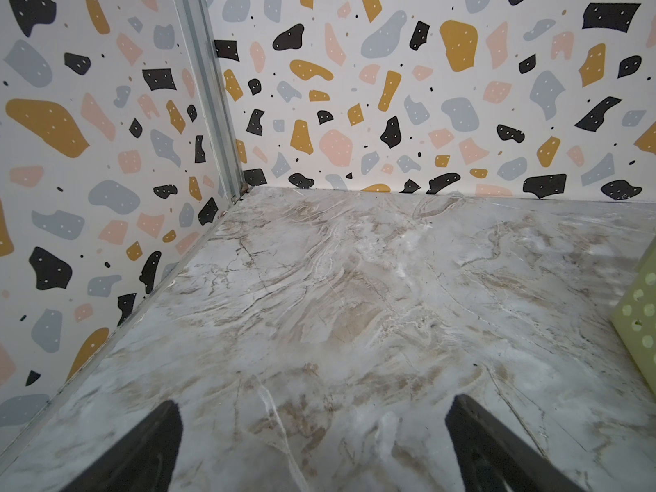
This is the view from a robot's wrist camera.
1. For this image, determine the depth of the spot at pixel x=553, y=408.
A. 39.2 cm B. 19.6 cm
B
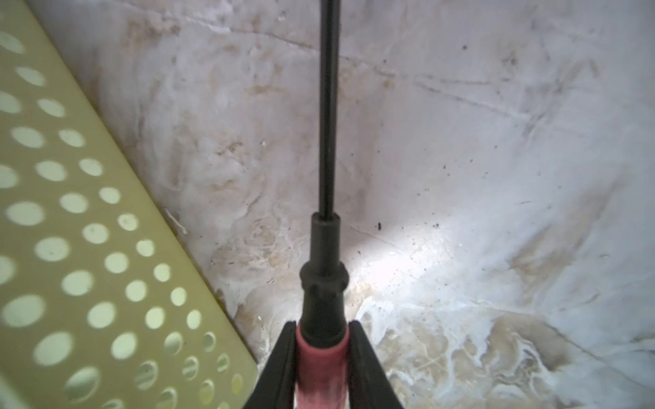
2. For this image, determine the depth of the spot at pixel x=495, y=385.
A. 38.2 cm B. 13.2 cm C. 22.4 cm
B
